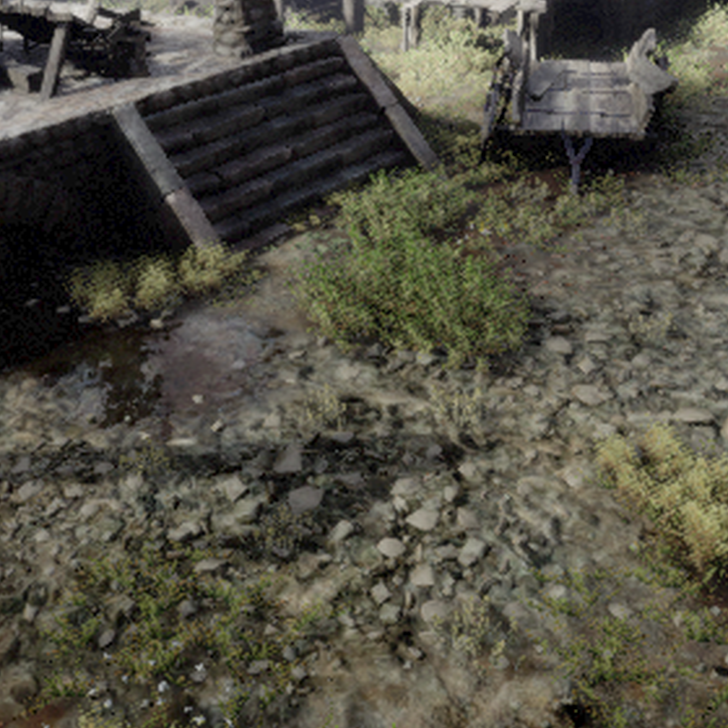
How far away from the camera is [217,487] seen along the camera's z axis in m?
6.05

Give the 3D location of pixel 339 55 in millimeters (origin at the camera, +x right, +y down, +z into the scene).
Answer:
(-381, -4261, 11167)

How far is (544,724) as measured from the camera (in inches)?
180

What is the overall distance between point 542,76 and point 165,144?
18.4 ft

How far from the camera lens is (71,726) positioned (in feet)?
14.8

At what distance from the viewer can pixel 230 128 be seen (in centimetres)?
981

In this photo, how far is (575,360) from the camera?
734 centimetres

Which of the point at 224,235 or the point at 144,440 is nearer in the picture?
the point at 144,440

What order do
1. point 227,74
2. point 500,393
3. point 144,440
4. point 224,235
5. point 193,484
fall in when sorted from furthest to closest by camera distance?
point 227,74
point 224,235
point 500,393
point 144,440
point 193,484

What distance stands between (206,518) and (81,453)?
1.33 metres

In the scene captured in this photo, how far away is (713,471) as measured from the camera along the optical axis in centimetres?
581

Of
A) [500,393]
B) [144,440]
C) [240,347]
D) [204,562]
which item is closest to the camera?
[204,562]

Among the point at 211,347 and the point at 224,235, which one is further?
the point at 224,235

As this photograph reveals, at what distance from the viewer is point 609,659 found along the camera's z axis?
187 inches

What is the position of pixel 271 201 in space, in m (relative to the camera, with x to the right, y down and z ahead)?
(-1.16, -1.99, 9.87)

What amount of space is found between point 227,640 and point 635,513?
2.78 m

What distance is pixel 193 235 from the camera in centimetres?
885

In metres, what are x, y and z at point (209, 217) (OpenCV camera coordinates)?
(-1.80, -1.69, 9.22)

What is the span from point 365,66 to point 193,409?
6.38 meters

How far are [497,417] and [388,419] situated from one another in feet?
2.73

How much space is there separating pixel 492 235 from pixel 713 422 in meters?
3.55

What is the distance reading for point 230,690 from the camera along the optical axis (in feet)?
15.4

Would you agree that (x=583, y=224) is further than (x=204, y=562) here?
Yes
